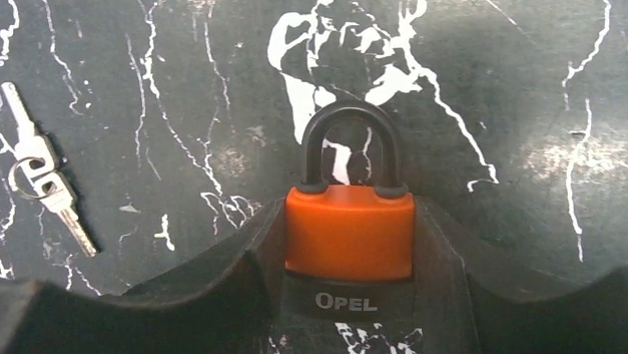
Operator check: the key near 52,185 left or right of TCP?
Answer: Left.
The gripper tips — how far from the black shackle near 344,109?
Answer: 3 centimetres.
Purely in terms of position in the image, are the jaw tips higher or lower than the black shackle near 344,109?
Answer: Lower.
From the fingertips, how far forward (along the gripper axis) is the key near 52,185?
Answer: 3 centimetres.
